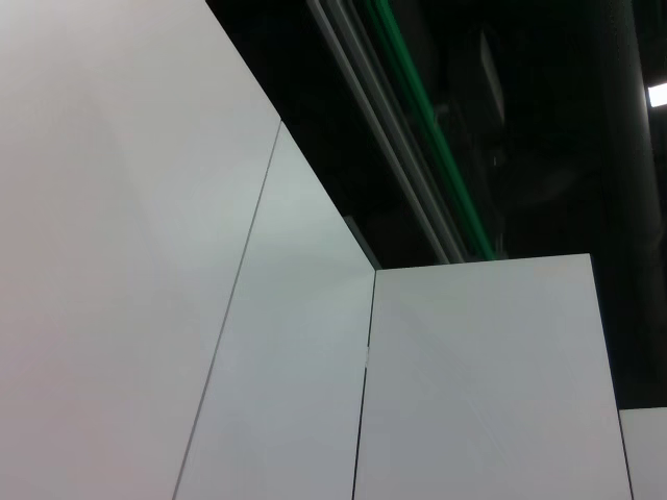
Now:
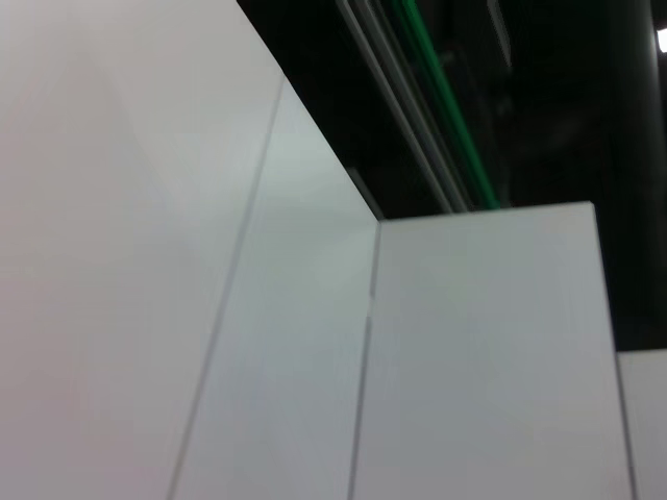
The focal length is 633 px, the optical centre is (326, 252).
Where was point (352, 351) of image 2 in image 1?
[348, 403]
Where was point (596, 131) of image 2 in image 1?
[590, 184]
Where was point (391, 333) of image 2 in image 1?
[387, 384]
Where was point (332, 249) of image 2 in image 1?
[328, 297]
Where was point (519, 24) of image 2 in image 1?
[512, 79]
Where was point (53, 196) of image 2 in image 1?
[45, 240]
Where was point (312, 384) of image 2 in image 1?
[306, 438]
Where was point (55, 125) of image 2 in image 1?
[50, 169]
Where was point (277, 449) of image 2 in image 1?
out of view
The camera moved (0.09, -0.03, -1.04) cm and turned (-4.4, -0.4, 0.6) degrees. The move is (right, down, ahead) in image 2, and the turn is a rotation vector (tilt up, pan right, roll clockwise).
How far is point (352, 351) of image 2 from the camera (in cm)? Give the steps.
Match in image 1: (348, 403)
Lens distortion: small
Corrected for the turn = (348, 403) rotated by (4.4, 0.4, -0.6) degrees = (353, 352)
Shift in x = 353 − 352 = 1 px, too small to triangulate
Depth ≈ 99.6 cm
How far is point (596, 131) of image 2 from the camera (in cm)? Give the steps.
Match in image 1: (590, 184)
Lens distortion: small
Corrected for the turn = (590, 184) rotated by (4.4, 0.4, -0.6) degrees = (597, 131)
Shift in x = 597 − 596 = 1 px, too small to triangulate
Depth ≈ 258.1 cm
